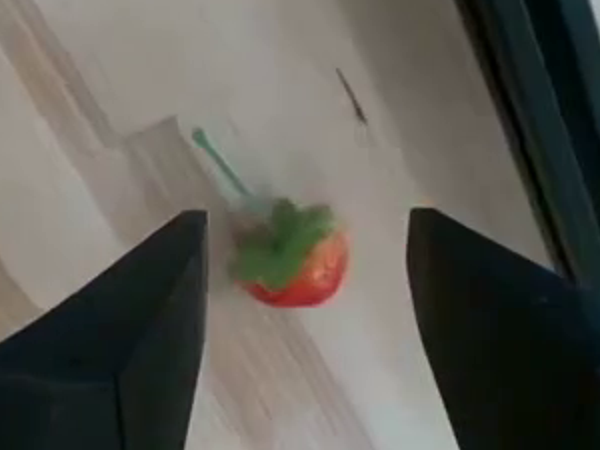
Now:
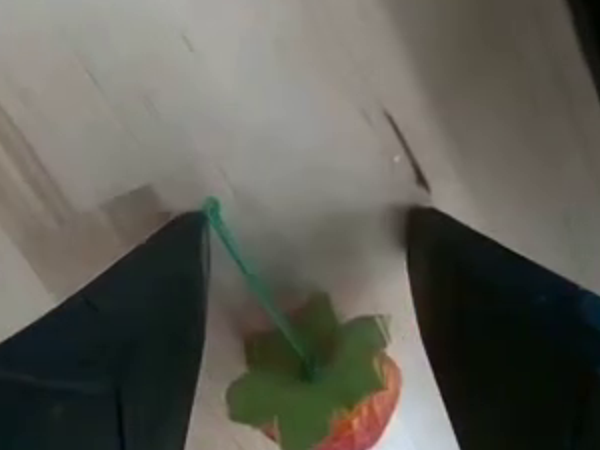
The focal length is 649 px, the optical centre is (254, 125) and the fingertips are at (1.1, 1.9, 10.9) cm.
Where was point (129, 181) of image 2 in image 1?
[159, 113]
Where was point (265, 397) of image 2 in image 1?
[250, 264]
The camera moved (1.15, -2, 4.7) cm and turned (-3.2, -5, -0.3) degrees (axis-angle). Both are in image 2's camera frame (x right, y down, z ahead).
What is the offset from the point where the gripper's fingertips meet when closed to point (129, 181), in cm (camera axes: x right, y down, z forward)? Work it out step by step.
Match in image 1: (159, 113)
Lens distortion: small
With the camera's turn undone = (159, 113) rotated by (3.2, 5, 0.3) degrees = (216, 77)
Disparity in y = 77 - 181 = -104 px
Pixels from centre = 77 - 125 = -48 px
Depth = (focal length × move down - pixels from centre × move ahead) / disparity = (649 × (-2) - (-48) × 4.7) / (-104) = (-1298 - (-225.6)) / (-104) = -1072.4 / (-104) = 10.3 cm
Right of the camera = (x - centre x) × depth / focal length = (129 - 254) × 10.3 / 649 = -2.0 cm
Down from the camera = (y - centre y) × depth / focal length = (181 - 125) × 10.3 / 649 = 0.9 cm
From the fingertips = (right, down, depth) - fingertips = (-2.0, 0.9, 10.3) - (1.1, 1.9, 10.9) = (-3.1, -1.0, -0.6) cm
Between the fingers? maybe
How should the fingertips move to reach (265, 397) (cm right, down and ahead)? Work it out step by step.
Match in image 1: (250, 264)
Lens distortion: small
With the camera's turn undone = (250, 264) rotated by (3.2, 5, 0.3) degrees = (306, 227)
Disparity in y = 227 - 397 = -170 px
Pixels from centre = 227 - 125 = 102 px
Depth = (focal length × move down - pixels from centre × move ahead) / disparity = (649 × (-2) - 102 × 4.7) / (-170) = (-1298 - 479.4) / (-170) = -1777.4 / (-170) = 10.5 cm
Right of the camera = (x - centre x) × depth / focal length = (265 - 254) × 10.5 / 649 = 0.2 cm
Down from the camera = (y - centre y) × depth / focal length = (397 - 125) × 10.5 / 649 = 4.4 cm
From the fingertips = (right, down, depth) - fingertips = (0.2, 4.4, 10.5) - (1.1, 1.9, 10.9) = (-0.9, 2.5, -0.4) cm
Between the fingers? no
